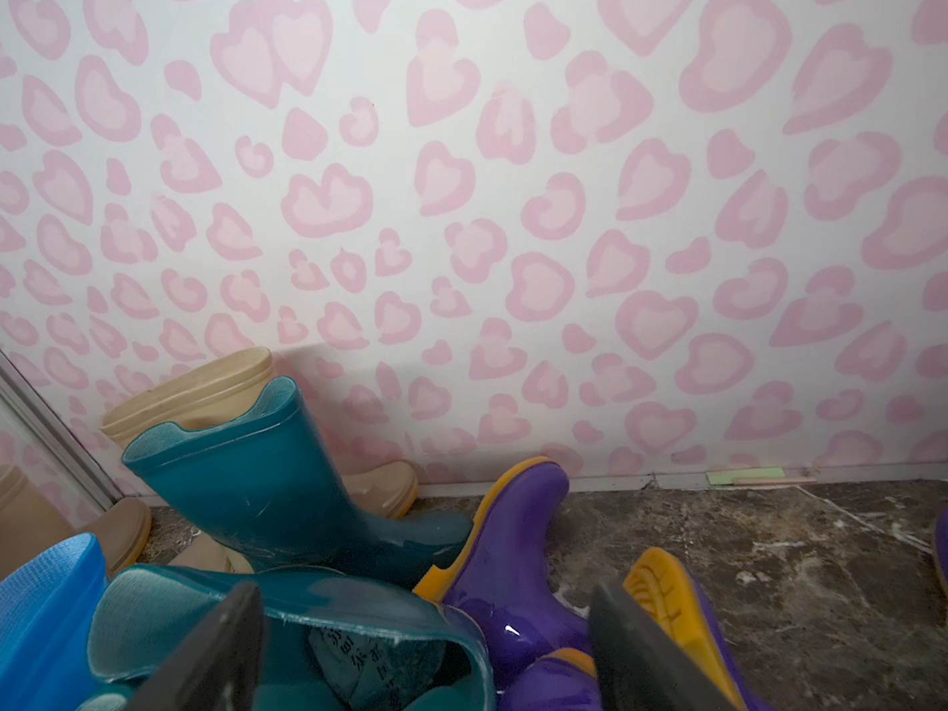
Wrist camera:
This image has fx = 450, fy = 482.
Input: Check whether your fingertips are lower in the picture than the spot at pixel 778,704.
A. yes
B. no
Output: B. no
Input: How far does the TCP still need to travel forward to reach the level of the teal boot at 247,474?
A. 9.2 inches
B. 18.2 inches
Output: A. 9.2 inches
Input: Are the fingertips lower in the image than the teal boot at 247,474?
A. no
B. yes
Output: B. yes
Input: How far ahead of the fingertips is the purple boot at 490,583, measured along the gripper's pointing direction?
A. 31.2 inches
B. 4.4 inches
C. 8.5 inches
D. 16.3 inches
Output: C. 8.5 inches
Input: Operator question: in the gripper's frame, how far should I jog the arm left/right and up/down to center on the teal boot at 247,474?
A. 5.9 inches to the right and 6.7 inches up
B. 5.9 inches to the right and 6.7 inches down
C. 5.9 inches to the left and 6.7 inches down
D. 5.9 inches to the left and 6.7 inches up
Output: C. 5.9 inches to the left and 6.7 inches down
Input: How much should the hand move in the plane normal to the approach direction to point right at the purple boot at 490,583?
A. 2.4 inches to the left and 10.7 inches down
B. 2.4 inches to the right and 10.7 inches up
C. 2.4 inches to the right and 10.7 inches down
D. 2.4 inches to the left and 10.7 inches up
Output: C. 2.4 inches to the right and 10.7 inches down
